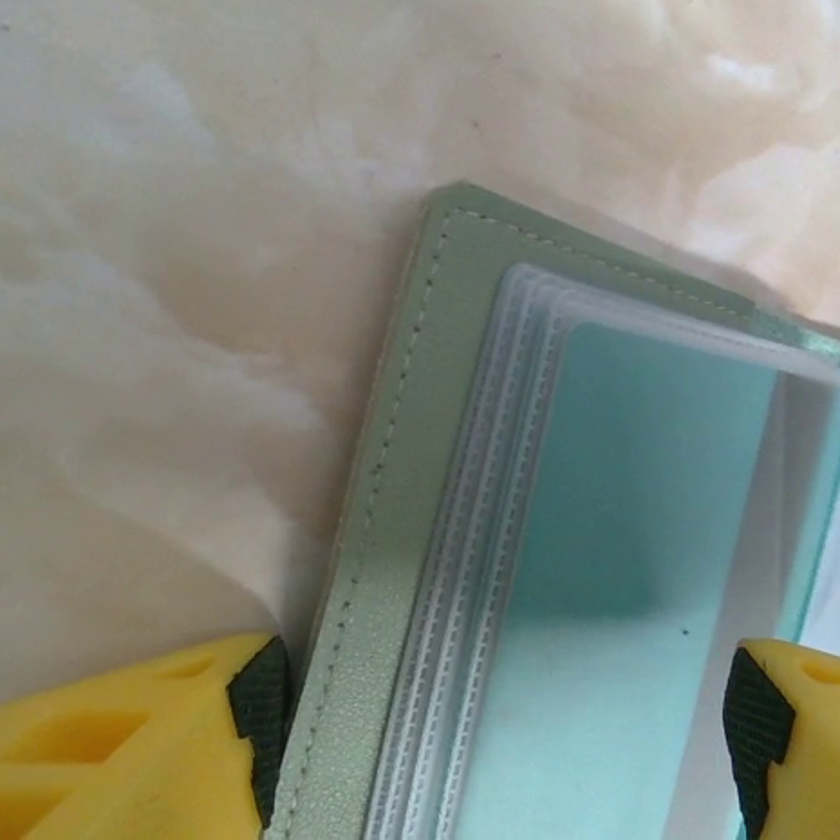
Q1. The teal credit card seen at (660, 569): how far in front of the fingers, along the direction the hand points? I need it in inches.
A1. 0.8 inches

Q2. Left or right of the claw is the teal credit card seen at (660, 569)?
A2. right

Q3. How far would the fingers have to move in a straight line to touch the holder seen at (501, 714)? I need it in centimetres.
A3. 1.5 centimetres

